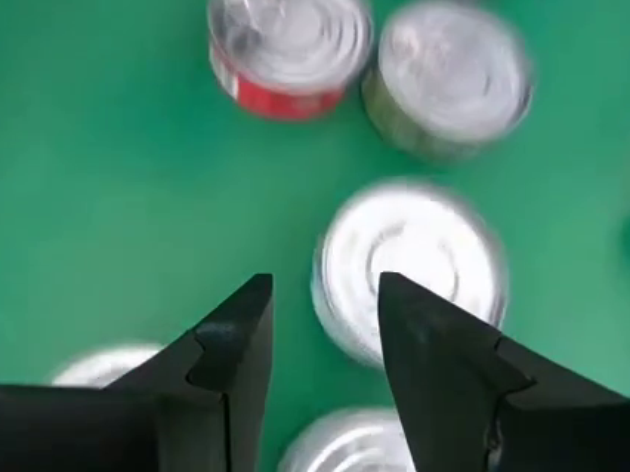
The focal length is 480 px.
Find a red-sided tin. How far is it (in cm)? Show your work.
Location: (287, 30)
Endpoints: (209, 34), (371, 34)
Span in the image = 371 - 209 = 162 px
Physical span ≈ 8.3 cm
Depth = focal length × physical span / span in the image = 480 × 8.3 / 162 = 24.6 cm
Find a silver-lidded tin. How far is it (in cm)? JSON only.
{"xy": [410, 261], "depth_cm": 21.0}
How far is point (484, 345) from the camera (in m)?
0.072
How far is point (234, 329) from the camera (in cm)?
7.8
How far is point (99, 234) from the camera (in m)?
0.223
